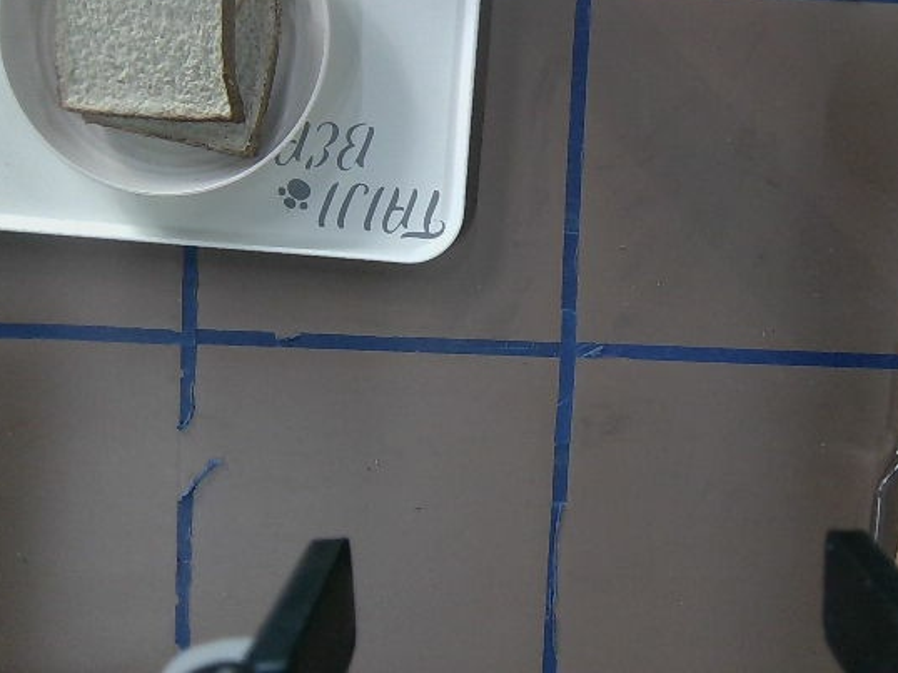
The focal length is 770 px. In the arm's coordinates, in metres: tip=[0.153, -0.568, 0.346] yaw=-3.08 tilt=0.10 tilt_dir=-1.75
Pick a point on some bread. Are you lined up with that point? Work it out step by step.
Bread: at (146, 9)
Where the gripper would land: (535, 361)
Error right in the image ~ -0.217 m
Error up in the image ~ 0.210 m
Image right, in the arm's axes = (cos(yaw), sin(yaw)) = (cos(-3.08), sin(-3.08)) = (-0.998, -0.062)
Image up, in the arm's axes = (-sin(yaw), cos(yaw)) = (0.062, -0.998)
Move = error right * image right + error up * image up = -0.217 * (-0.998, -0.062) + 0.210 * (0.062, -0.998) = (0.230, -0.196) m
New position = tip + move = (0.153, -0.568) + (0.230, -0.196) = (0.383, -0.764) m
Length of the move = sqrt(0.230**2 + (-0.196)**2) = 0.302 m
Lined up (within 0.02 m)? 0.302 >= 0.02, so no
